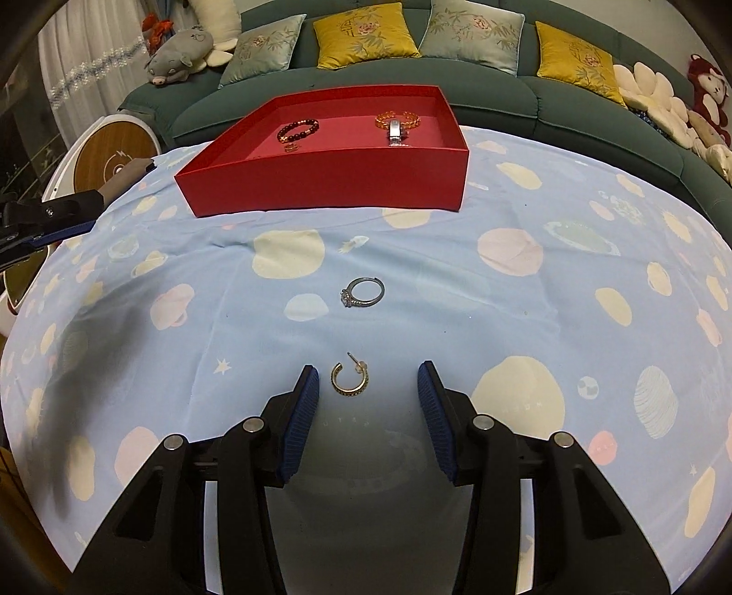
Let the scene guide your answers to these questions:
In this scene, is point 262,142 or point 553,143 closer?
point 262,142

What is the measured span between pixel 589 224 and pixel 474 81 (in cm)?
73.4

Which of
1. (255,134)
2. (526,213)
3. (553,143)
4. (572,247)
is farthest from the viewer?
(553,143)

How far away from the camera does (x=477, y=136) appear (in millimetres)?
278

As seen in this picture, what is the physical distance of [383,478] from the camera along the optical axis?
3.87 inches

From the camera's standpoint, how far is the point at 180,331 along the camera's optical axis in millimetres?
151

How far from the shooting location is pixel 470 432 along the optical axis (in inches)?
2.89

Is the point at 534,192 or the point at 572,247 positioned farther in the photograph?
the point at 534,192

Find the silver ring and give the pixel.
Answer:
[362,293]

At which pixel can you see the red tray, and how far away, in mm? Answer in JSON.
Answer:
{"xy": [330, 183], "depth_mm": 189}

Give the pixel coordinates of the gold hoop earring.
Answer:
(350, 379)

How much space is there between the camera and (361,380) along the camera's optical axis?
12.6 centimetres

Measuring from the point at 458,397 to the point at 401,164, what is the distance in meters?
0.145

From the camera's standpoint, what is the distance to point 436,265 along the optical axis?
16.3 cm

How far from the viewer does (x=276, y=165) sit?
179 millimetres

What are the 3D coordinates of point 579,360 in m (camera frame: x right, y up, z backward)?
(0.113, -0.034, -0.115)

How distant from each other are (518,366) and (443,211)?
12.3cm

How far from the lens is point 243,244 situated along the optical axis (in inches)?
7.56

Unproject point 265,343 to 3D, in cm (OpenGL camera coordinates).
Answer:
(-5.4, -2.5, -14.2)

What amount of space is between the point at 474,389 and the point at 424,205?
0.438 ft

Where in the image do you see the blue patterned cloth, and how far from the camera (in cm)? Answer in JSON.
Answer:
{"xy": [526, 321], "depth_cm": 13.4}
